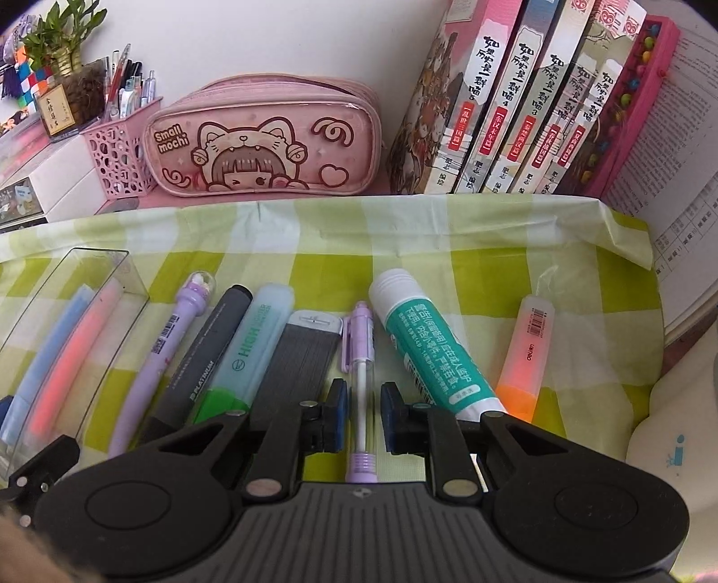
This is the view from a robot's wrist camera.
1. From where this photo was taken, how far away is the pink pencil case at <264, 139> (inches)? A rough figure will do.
10
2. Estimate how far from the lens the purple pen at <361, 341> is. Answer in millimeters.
177
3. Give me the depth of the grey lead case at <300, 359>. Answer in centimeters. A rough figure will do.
18
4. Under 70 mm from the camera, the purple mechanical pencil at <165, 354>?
nope
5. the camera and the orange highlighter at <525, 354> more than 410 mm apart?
nope
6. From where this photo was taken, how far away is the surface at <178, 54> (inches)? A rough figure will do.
9
